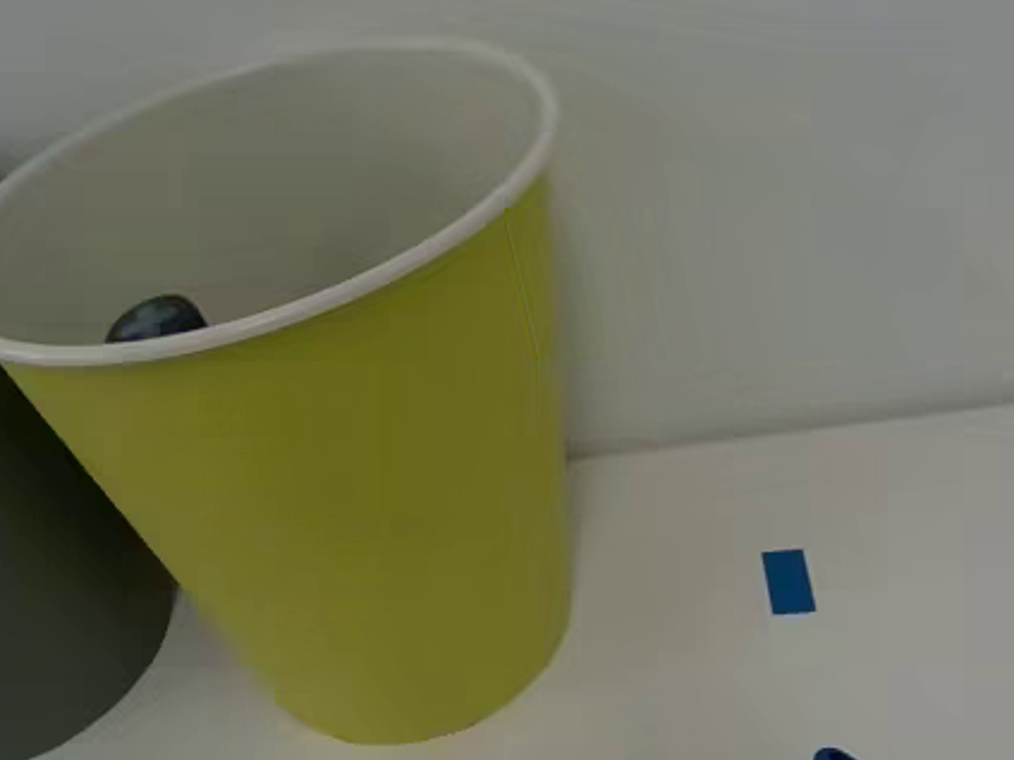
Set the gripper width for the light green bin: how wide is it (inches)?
Around 7.0 inches.
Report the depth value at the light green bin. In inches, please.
Around 11.1 inches.
